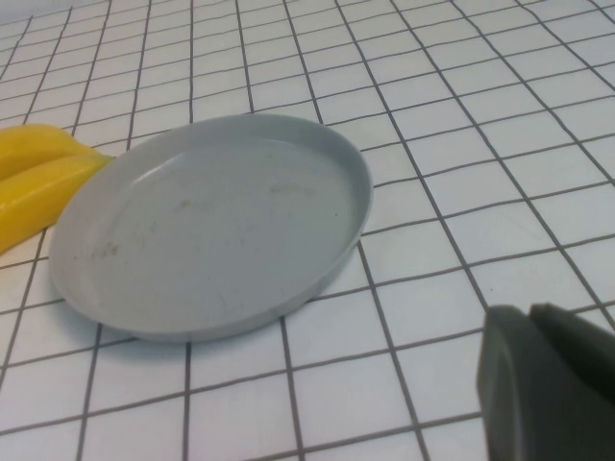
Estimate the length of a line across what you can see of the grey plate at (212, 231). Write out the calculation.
True size ≈ 18.7 cm
Edges: (51, 280), (370, 180)
Size in the image = √((370 − 51)² + (280 − 180)²) = 334 px
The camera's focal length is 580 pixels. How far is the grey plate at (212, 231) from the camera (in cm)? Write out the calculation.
Depth = focal length × true size ÷ size in the image = 580 × 18.7 ÷ 334 = 32.5 cm
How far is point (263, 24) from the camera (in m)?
0.580
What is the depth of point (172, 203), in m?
0.380
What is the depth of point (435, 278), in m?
0.300
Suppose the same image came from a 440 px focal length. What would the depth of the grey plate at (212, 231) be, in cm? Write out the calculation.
Depth = focal length × true size ÷ size in the image = 440 × 18.7 ÷ 334 = 24.6 cm
